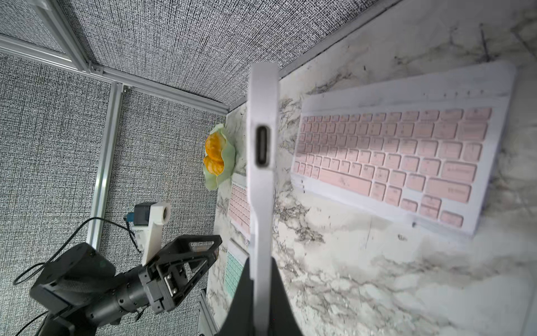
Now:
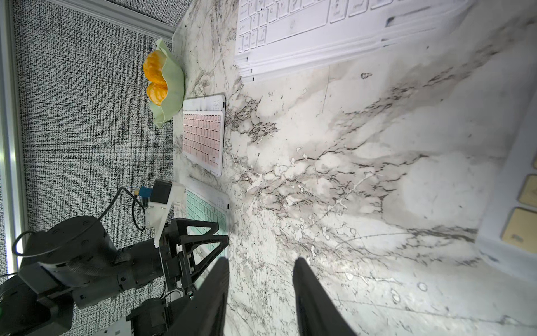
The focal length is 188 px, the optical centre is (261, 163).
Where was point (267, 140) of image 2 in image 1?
[314, 246]
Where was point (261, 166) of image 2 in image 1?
[308, 266]
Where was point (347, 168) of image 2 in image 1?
[388, 305]
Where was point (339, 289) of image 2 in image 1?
out of view
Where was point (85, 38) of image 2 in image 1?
[163, 117]
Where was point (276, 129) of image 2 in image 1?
[323, 241]
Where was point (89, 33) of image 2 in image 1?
[167, 113]
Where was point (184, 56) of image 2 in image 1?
[237, 136]
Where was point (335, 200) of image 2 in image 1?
[377, 328]
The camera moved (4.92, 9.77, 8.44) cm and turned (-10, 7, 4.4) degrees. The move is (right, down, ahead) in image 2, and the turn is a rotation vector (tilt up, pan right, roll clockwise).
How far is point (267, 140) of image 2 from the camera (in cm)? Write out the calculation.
Match in image 1: (314, 246)
Lens distortion: small, but non-square pixels can throw off triangulation
Depth ≈ 26.5 cm
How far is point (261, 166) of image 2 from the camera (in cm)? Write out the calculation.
Match in image 1: (308, 266)
Lens distortion: small, but non-square pixels can throw off triangulation
Depth ≈ 27.8 cm
